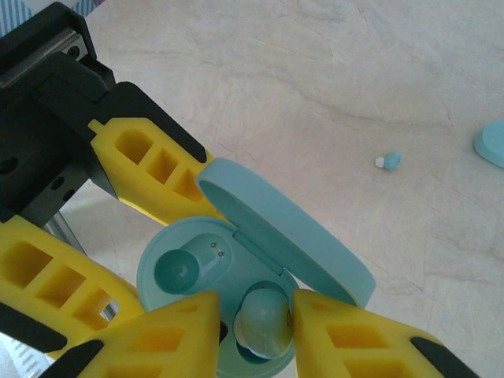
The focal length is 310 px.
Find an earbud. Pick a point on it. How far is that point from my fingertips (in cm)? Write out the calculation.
Where the fingertips would meet: at (253, 306), depth: about 9.3 cm
Earbud: at (263, 331), depth: about 8.9 cm
Ahead = object depth - fingertip depth = 8.9 - 9.3 = -0.4 cm
Right of the fingertips: about 0.3 cm
Down from the fingertips: about 0.6 cm
Total distance = sqrt(ahead^2 + right^2 + down^2) = sqrt((-0.4)^2 + 0.3^2 + 0.6^2) = 0.8 cm
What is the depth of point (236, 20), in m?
0.451
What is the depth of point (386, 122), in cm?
37.2
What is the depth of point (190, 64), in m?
0.447
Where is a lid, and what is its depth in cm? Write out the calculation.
Pixel: (272, 222)
Opposite edges: (203, 170), (369, 299)
Size in the image = sqrt((369 - 203)^2 + (299 - 170)^2) = 210 px
Actual size: about 5.8 cm
Depth = focal length * actual size / size in the image = 310 * 5.8 / 210 = 8.6 cm
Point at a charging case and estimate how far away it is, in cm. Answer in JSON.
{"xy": [272, 243], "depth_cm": 10.3}
